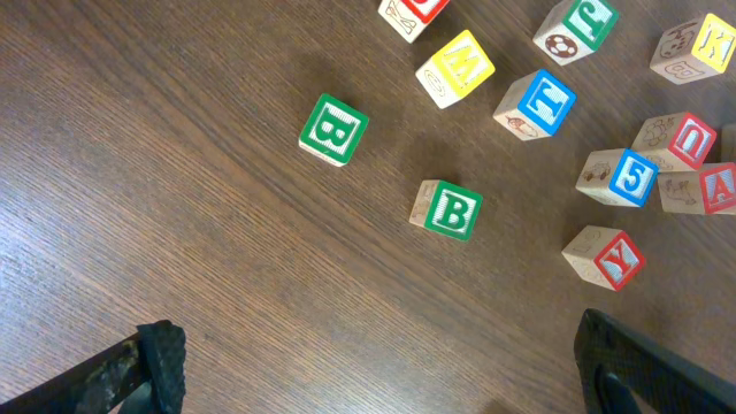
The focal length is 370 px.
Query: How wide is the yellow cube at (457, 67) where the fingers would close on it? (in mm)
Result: 41 millimeters
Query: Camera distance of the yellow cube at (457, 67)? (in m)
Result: 0.216 meters
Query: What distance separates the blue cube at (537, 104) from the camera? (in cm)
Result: 22.5 centimeters
